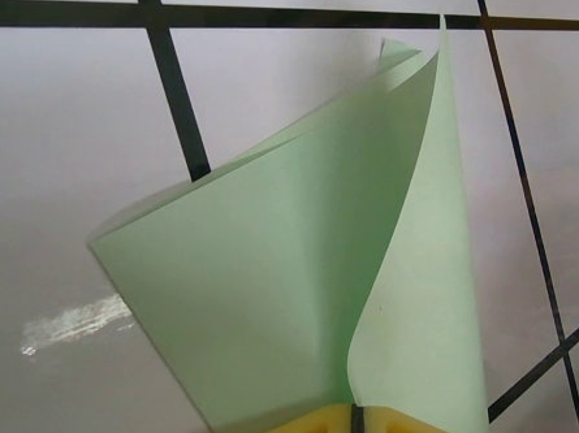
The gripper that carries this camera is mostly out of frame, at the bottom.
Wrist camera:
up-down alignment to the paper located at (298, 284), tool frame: up 0.025 meters
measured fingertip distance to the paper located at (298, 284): 0.029 meters
